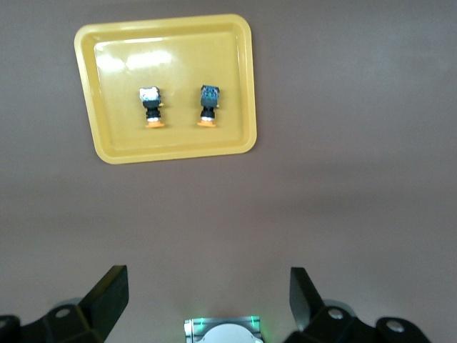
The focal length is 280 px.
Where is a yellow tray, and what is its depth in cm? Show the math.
Position in the image: (176, 55)
Edges: (84, 95), (253, 82)
Size in the image = sqrt((253 - 84)^2 + (95 - 82)^2) = 169 px
Real size: about 33.5 cm
Depth = focal length * real size / size in the image = 280 * 33.5 / 169 = 55.5 cm
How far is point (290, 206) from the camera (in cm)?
64.2
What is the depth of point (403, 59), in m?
0.57
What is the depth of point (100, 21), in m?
0.53
